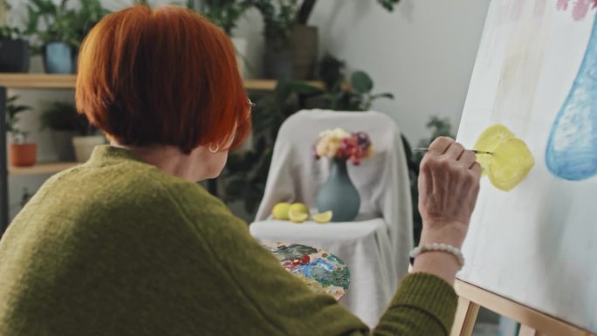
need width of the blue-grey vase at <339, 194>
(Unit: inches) 4.8 in
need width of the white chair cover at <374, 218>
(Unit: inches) 19.0 in
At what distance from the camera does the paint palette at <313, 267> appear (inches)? 73.4 in
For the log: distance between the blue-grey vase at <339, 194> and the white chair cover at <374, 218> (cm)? 14.8 cm
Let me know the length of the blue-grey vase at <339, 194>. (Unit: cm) 18.3 cm
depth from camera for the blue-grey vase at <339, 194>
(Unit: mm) 2648 mm
